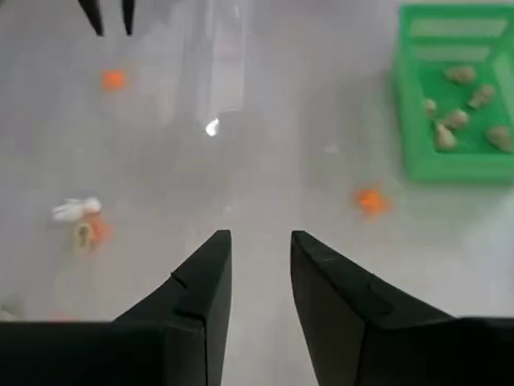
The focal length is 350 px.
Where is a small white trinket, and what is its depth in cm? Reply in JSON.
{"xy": [484, 95], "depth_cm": 29.9}
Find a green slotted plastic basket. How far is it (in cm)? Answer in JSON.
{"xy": [496, 38], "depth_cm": 30.3}
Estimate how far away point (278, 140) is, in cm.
30.8
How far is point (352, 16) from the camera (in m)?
0.373
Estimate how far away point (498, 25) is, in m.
0.295
